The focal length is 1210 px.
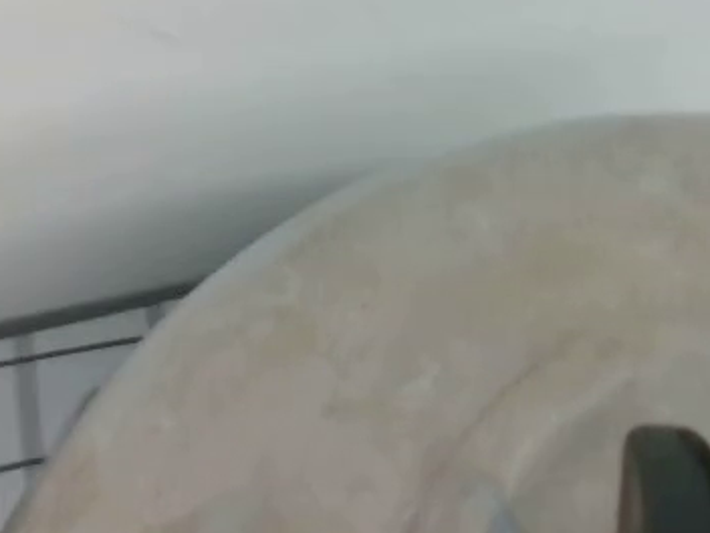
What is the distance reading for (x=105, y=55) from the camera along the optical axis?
16.02 inches

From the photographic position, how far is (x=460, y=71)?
0.46 meters

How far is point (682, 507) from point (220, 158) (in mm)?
380

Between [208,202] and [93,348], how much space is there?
72mm

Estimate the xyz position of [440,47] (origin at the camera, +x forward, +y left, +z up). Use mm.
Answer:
(447, -32, 81)

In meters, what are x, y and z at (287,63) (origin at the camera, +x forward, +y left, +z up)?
(0.433, 0.024, 0.072)

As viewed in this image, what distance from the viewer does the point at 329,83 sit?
1.465 feet

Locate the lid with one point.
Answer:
(444, 340)

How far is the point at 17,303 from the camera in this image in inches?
19.24

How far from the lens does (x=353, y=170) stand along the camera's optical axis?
486 millimetres

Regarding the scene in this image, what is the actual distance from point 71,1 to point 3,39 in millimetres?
26

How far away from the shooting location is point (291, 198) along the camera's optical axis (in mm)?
489

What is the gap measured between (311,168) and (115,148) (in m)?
0.08

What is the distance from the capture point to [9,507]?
0.44 metres

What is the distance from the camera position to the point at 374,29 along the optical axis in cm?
43.1
